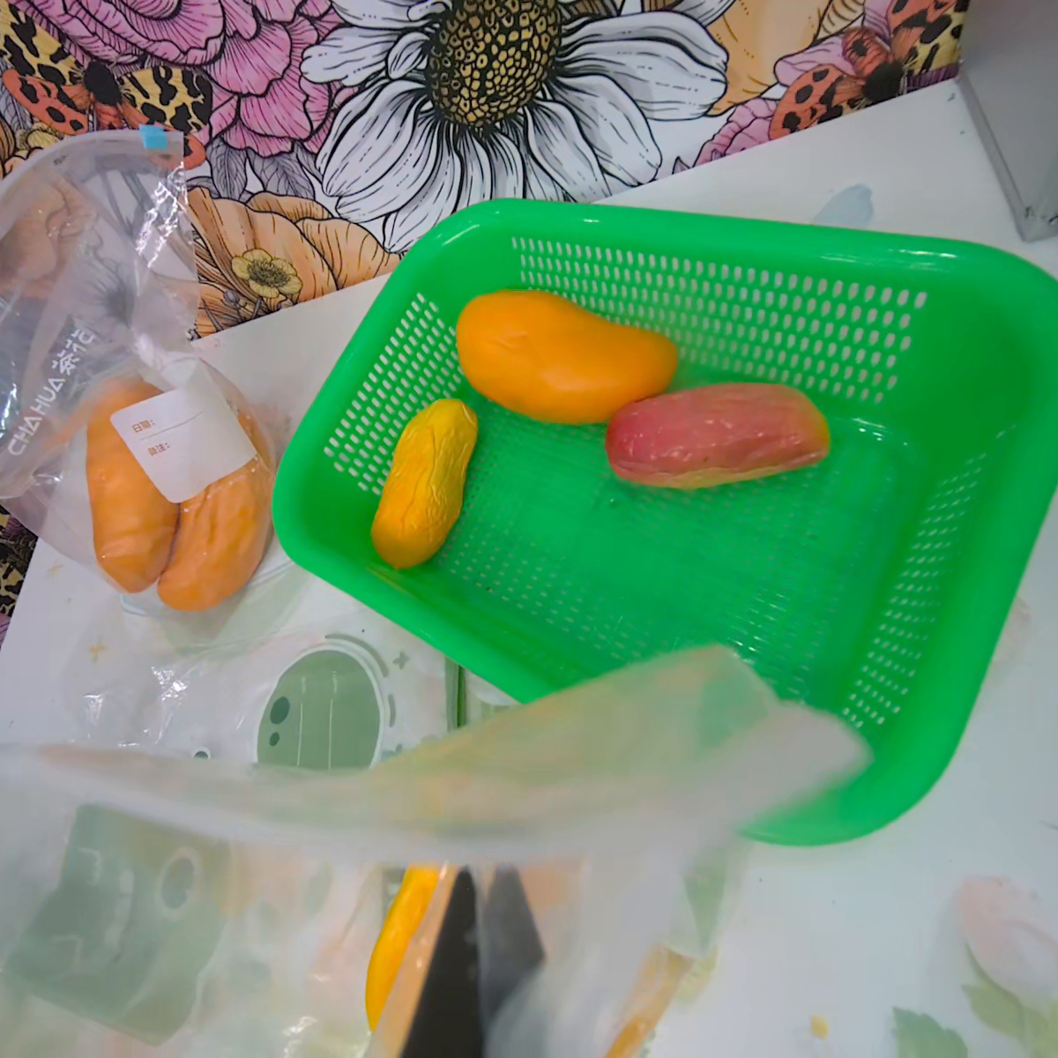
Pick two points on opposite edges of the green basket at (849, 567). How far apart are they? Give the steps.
Real span ≈ 38.2 cm
Opposite edges: (401, 263), (1004, 616)
Span in pixels = √((1004 − 401)² + (616 − 263)²) = 699 px
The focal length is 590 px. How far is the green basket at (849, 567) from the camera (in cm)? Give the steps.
Depth = focal length × real span / span in pixels = 590 × 38.2 / 699 = 32.2 cm
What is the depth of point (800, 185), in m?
0.42
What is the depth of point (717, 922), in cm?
29.6
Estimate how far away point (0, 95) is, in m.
0.45
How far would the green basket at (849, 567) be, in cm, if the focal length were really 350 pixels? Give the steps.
Depth = focal length × real span / span in pixels = 350 × 38.2 / 699 = 19.1 cm
